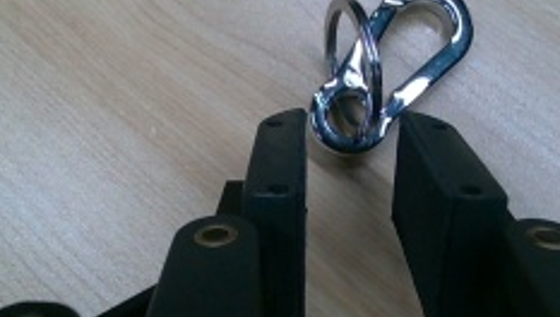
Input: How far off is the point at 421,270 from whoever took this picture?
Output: Somewhere near 0.08 m.
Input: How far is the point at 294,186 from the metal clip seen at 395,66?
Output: Just about 0.06 m.
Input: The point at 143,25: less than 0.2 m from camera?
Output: yep
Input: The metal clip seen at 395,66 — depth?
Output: 0.12 m or so.
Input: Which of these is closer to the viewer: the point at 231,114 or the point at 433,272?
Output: Going with the point at 433,272.
